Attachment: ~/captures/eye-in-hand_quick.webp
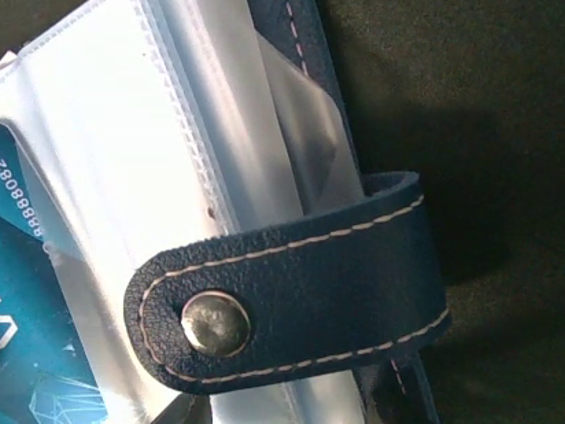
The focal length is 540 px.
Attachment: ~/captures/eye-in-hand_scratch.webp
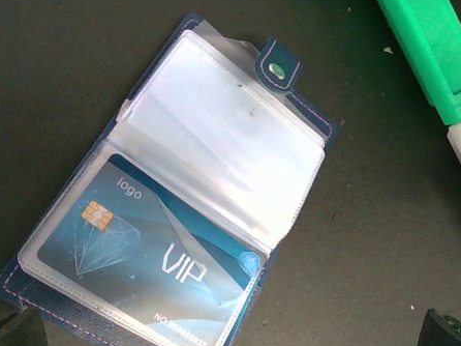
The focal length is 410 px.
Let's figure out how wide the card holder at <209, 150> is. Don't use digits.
Ten centimetres.
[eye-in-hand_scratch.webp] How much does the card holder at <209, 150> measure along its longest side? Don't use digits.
Sixteen centimetres.
